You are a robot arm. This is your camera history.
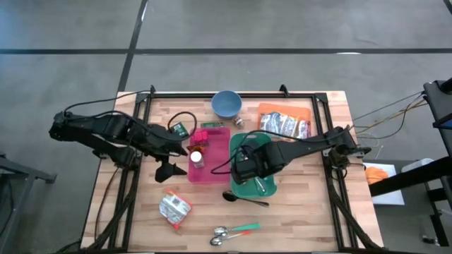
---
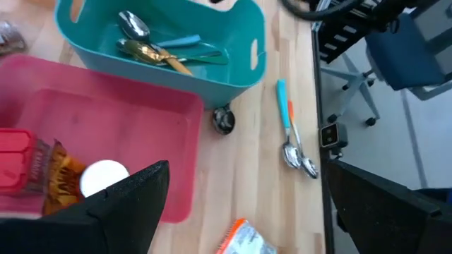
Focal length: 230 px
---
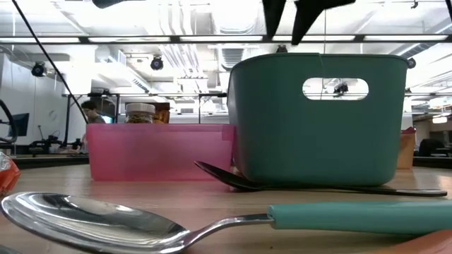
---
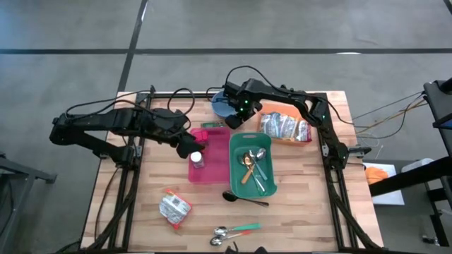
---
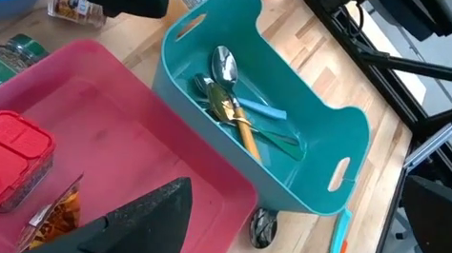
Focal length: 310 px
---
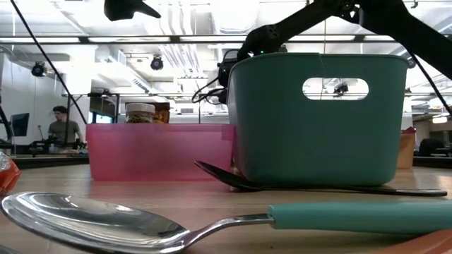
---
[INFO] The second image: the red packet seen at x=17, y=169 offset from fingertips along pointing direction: 105 mm
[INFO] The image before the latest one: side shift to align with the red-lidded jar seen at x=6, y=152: 208 mm to the left
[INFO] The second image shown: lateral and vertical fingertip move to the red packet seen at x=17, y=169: 224 mm to the left / 62 mm down
